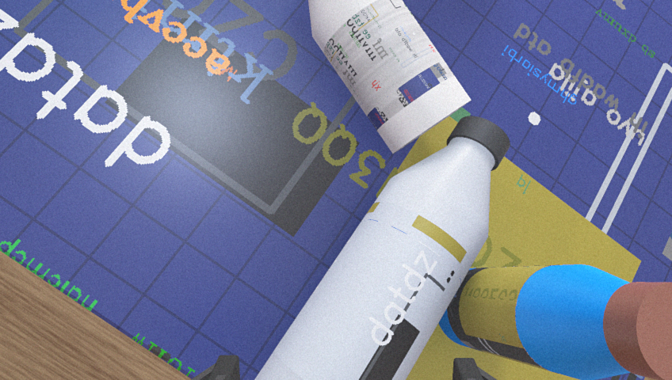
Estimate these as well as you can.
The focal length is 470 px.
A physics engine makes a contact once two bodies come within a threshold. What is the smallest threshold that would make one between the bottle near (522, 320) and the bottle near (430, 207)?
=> about 0.5 cm
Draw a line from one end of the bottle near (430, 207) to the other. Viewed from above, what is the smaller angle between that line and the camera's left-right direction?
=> about 55 degrees
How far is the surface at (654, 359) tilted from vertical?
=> about 90 degrees
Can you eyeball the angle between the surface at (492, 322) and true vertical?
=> about 0 degrees
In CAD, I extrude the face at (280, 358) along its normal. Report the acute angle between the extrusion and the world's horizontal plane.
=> about 21 degrees
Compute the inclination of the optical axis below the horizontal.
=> about 74 degrees
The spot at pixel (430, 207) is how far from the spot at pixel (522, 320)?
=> about 6.0 cm
